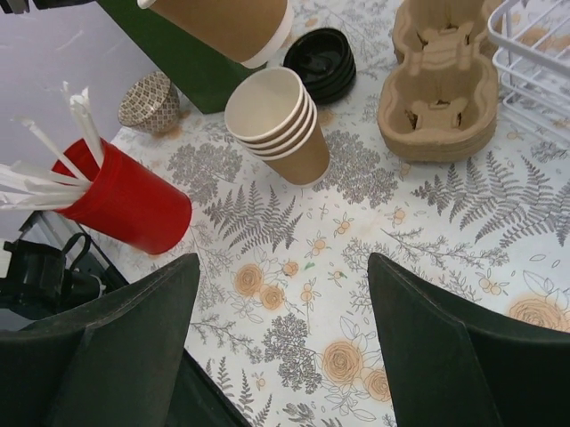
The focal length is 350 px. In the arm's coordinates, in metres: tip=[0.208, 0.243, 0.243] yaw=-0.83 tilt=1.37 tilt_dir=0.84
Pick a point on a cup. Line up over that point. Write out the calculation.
Cup: at (129, 204)
Going straight down, the gripper lands at: (389, 338)
Error right in the picture ≈ -0.269 m
Error up in the picture ≈ 0.156 m
Picture right, in the arm's axes = (cos(yaw), sin(yaw)) = (cos(-0.83), sin(-0.83)) = (0.675, -0.738)
Picture up, in the arm's axes = (-sin(yaw), cos(yaw)) = (0.738, 0.675)
Move = error right × picture right + error up × picture up = -0.269 × (0.675, -0.738) + 0.156 × (0.738, 0.675) = (-0.066, 0.304) m
New position = tip + move = (0.208, 0.243) + (-0.066, 0.304) = (0.142, 0.547) m
Length of the move = √((-0.066)² + 0.304²) = 0.311 m
Lined up to begin with (within 0.02 m)? 0.311 ≥ 0.02, so no
